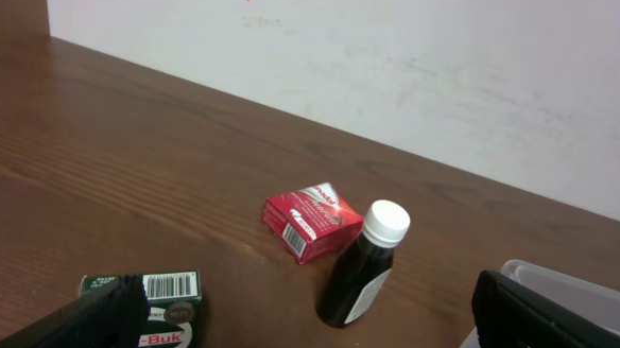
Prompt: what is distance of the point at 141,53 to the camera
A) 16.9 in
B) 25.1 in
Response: B

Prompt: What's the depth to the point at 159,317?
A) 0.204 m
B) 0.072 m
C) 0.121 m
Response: A

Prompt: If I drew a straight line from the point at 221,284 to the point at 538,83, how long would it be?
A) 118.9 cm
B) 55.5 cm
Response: B

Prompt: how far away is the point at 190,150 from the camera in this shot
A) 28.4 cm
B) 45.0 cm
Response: B

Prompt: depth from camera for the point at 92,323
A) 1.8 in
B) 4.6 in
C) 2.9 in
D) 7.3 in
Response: C

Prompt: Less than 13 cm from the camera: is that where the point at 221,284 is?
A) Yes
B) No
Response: B

